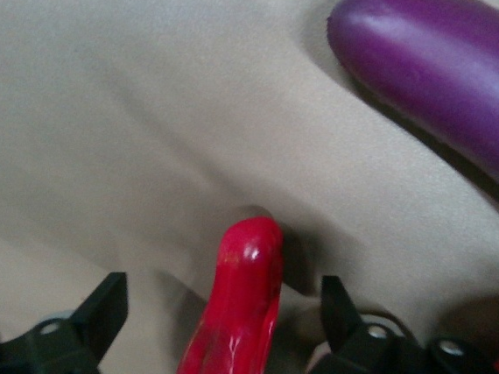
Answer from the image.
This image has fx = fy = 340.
If you reflected this image in a mirror held along its side edge, would the reflection show the purple eggplant seen at [437, 53] to the left or right of the red chili pepper seen at [230, 342]?

Left

If a robot used the red chili pepper seen at [230, 342]'s position as its estimate of where the purple eggplant seen at [437, 53] is, which way would that estimate be off in the image, right or left?

Left

